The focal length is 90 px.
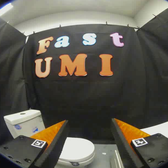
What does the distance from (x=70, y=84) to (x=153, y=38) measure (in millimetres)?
1510

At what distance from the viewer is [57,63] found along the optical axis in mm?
1332

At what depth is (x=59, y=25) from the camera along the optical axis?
55.92 inches

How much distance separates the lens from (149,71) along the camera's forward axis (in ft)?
3.26

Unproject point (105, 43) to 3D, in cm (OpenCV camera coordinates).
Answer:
(32.5, -71.0, 119.2)

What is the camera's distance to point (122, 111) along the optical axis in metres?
1.12

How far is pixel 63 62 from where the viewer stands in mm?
1305

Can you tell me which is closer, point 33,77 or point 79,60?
point 79,60

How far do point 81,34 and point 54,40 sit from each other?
518 mm

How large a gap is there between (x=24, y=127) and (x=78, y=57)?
4.019 ft

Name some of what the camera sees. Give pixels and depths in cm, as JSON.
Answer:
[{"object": "white tank", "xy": [24, 122], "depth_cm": 52.1}]

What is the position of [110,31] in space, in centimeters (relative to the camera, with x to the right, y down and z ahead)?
(43.3, -101.7, 118.6)

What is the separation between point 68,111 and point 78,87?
0.47 meters

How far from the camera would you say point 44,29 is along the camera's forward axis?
148.6cm

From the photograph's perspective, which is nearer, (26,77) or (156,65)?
(156,65)

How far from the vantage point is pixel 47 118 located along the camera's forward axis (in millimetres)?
1408

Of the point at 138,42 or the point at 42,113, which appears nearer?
the point at 138,42

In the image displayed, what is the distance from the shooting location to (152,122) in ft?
2.93
